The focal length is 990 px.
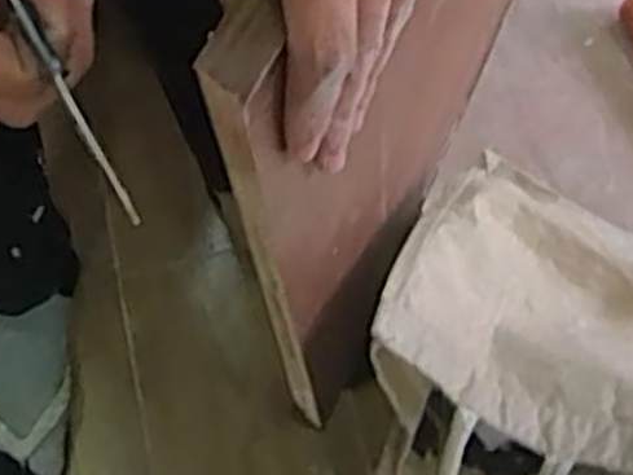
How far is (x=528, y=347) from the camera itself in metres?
0.495

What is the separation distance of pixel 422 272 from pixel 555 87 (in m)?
0.267

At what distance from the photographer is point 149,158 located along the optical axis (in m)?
1.085

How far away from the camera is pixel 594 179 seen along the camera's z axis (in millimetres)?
654

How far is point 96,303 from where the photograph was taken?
1.045m

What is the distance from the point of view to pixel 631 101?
678 millimetres

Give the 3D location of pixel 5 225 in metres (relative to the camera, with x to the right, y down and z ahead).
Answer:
(-0.263, -0.010, 0.858)

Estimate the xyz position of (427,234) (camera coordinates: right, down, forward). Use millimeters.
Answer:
(57, -1, 503)

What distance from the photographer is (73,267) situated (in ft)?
3.432

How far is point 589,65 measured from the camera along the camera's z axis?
27.38 inches

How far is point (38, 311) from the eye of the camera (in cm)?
97.3

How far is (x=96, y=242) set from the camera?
1.067 metres

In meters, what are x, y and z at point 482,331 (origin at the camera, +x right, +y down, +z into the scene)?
(0.084, 0.047, 0.492)
